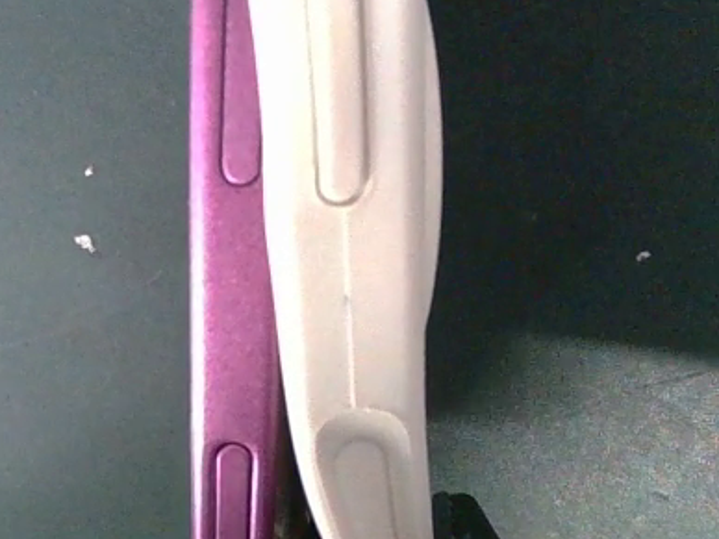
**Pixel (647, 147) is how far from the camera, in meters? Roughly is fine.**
About 0.10 meters.

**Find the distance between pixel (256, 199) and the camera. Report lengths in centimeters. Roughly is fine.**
7 centimeters from the camera.

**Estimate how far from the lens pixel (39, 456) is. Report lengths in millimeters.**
210 millimeters from the camera.

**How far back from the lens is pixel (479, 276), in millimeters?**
Around 118 millimeters.

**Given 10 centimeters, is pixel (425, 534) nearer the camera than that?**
yes

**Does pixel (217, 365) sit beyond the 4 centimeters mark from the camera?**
yes

